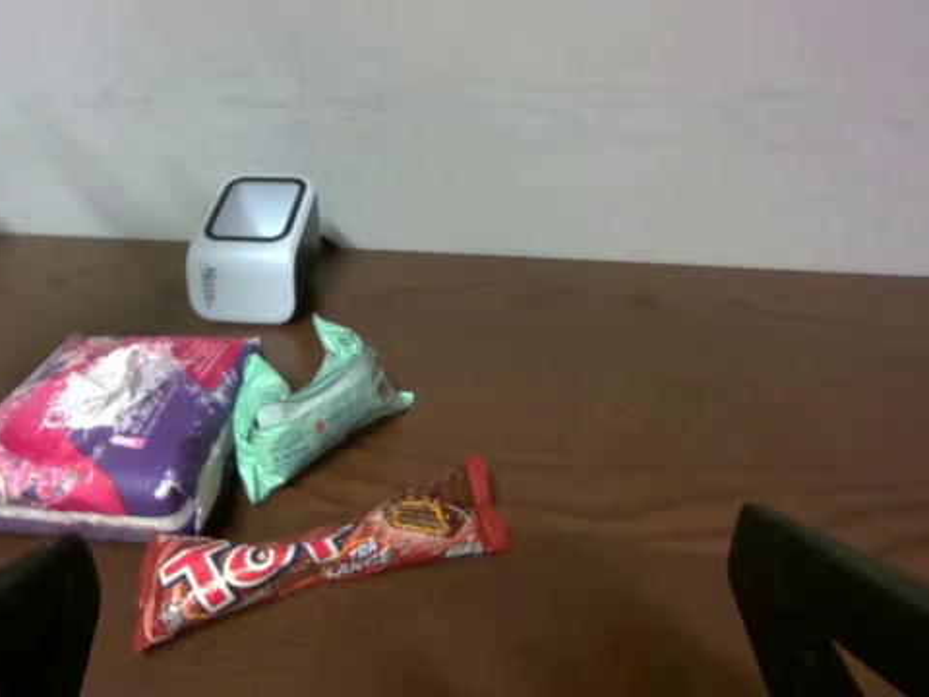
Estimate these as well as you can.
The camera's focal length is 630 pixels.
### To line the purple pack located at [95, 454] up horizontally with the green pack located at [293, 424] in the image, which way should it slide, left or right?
Right.

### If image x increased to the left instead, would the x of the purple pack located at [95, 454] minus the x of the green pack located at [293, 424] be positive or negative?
Positive.

